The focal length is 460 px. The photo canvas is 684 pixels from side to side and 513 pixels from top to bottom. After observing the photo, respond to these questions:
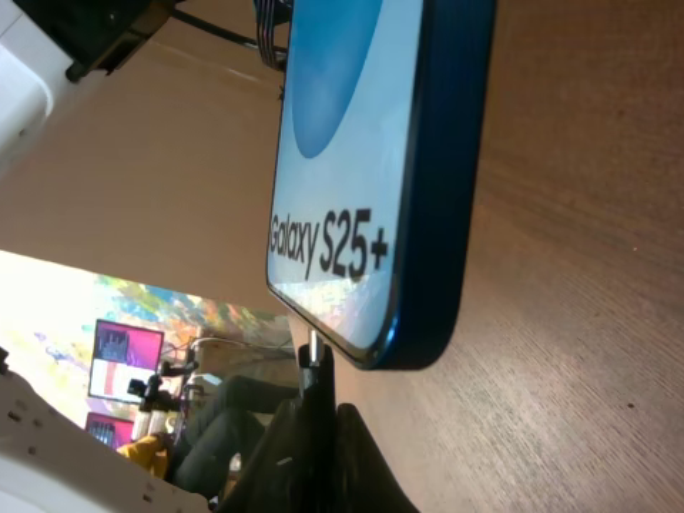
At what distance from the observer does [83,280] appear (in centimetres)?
275.5

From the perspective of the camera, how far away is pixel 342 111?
6.3cm

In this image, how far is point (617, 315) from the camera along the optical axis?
245 mm

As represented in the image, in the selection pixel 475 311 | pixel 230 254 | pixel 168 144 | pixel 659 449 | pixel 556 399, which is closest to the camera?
pixel 659 449

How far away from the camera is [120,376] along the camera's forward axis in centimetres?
277.0

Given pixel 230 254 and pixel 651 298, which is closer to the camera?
pixel 651 298

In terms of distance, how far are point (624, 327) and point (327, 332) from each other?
23.3 cm

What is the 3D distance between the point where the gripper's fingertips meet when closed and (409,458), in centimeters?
33.2

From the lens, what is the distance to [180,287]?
0.821 metres

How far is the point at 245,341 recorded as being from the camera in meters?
3.037

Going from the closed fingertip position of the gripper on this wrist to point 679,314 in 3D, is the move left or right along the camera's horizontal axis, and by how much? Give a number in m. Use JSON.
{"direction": "right", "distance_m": 0.158}

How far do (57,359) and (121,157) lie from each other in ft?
8.697

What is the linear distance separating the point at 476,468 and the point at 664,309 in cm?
16.2

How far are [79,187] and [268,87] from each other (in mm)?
342

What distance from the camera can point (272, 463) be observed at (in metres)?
0.066

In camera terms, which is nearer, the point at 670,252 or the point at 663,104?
the point at 670,252

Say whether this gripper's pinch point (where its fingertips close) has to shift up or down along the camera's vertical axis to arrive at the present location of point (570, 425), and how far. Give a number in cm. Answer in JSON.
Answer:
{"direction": "down", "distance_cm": 5.8}

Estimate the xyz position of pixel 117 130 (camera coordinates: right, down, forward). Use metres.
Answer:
(-0.352, -0.198, 0.711)

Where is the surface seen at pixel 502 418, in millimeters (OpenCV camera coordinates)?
(104, 105, 304)

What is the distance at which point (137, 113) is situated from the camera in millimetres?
711

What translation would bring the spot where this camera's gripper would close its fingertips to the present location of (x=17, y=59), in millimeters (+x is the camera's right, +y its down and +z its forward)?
(-130, -115, 89)

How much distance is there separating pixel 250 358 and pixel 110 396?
2.840ft

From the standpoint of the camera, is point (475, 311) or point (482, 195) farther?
point (482, 195)

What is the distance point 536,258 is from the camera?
1.010 feet

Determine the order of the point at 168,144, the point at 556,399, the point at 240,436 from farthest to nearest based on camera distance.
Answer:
the point at 240,436
the point at 168,144
the point at 556,399

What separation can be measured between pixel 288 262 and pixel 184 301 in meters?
3.071

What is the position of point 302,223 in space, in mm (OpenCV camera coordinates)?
(-7, -6, 79)
